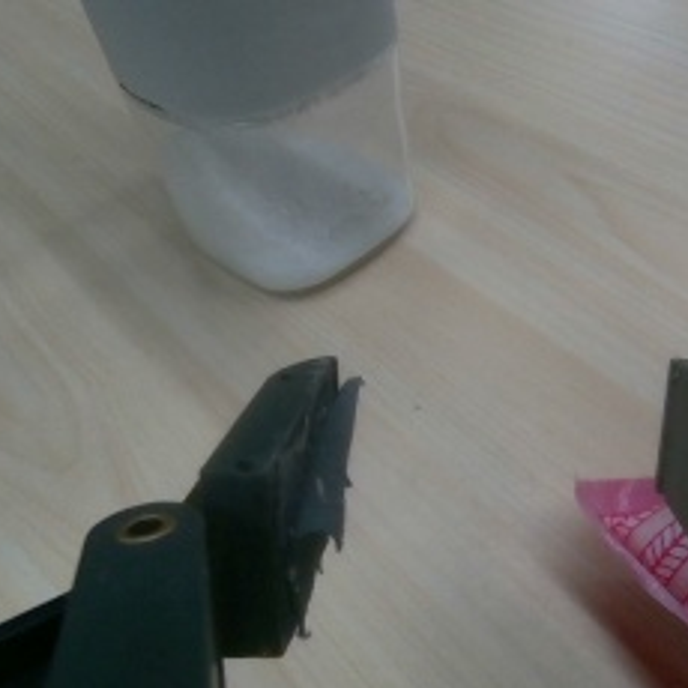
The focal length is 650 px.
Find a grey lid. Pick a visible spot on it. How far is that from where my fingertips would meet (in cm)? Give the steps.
Where the fingertips would meet: pixel (493, 396), depth ≈ 11.2 cm
Grey lid: pixel (225, 61), depth ≈ 15.3 cm
Forward = object depth − fingertip depth = 15.3 − 11.2 = 4.1 cm
Right of the fingertips ≈ -6.0 cm
Down from the fingertips ≈ -7.7 cm
Total distance = √(forward² + right² + down²) = √(4.1² + (-6.0)² + (-7.7)²) = 10.6 cm
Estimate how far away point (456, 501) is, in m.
0.172
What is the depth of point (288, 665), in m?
0.149
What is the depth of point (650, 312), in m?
0.208
